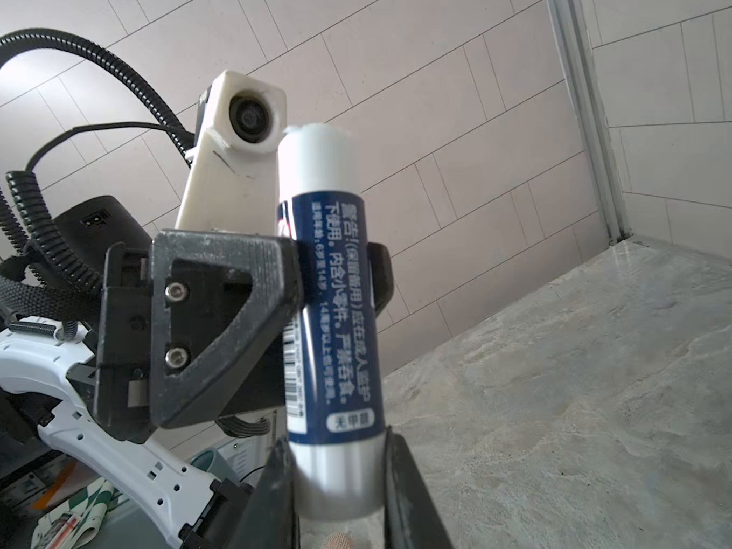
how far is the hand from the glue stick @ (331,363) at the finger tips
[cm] It measures 2.6 centimeters.
